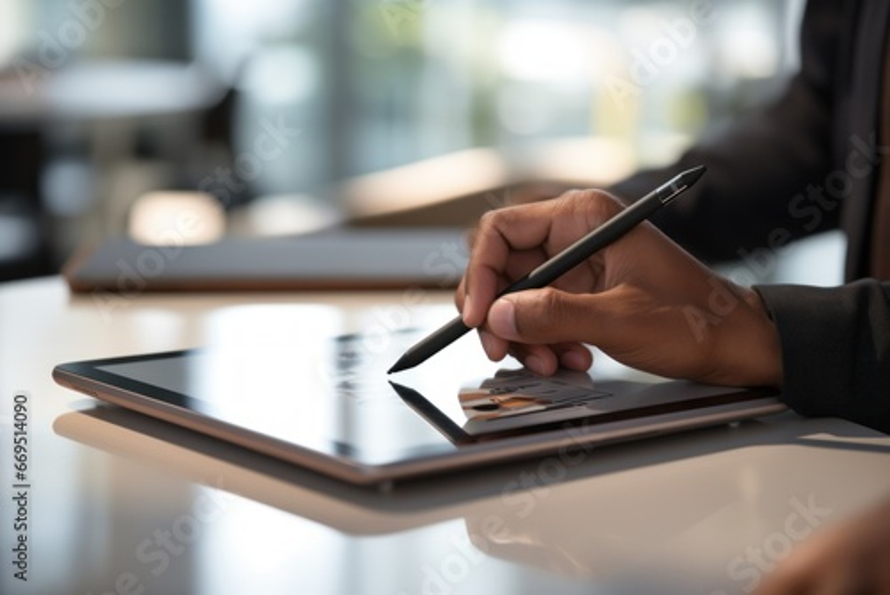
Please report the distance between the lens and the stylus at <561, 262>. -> About 0.756m
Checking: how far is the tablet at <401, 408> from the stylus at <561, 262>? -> About 0.110m
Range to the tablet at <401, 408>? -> About 0.684m
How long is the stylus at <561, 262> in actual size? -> About 0.152m
